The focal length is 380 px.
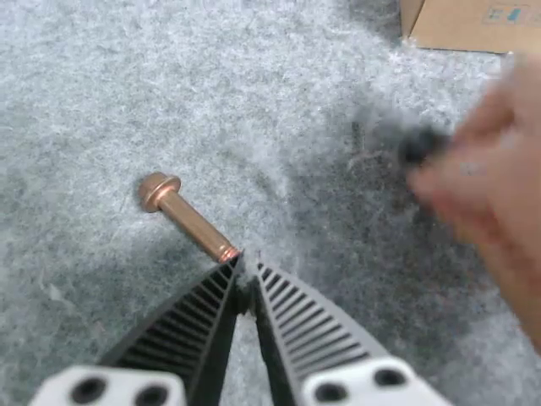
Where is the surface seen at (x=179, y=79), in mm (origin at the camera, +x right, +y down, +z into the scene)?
(-49, -67, 206)

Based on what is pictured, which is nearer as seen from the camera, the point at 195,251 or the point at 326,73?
the point at 195,251

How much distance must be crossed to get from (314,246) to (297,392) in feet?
0.33

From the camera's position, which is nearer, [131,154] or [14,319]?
[14,319]

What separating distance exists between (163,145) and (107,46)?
0.248ft

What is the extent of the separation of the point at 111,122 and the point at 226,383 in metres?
0.14

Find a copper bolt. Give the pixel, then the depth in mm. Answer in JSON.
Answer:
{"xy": [187, 216], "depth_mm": 167}

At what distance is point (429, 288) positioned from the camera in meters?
0.16

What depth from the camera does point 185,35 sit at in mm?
218

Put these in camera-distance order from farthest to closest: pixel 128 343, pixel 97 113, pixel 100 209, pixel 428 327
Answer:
pixel 97 113 > pixel 100 209 > pixel 428 327 > pixel 128 343

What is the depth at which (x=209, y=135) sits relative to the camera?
7.58 inches

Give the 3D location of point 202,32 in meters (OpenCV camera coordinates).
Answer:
(-0.038, -0.097, 0.219)

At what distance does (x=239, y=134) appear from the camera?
19.2 cm

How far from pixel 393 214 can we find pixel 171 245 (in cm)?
10.2

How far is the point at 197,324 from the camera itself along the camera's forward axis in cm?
9.2

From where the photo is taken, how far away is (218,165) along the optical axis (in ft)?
0.61

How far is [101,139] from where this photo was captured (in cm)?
19.3

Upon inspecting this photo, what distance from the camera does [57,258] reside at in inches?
6.64
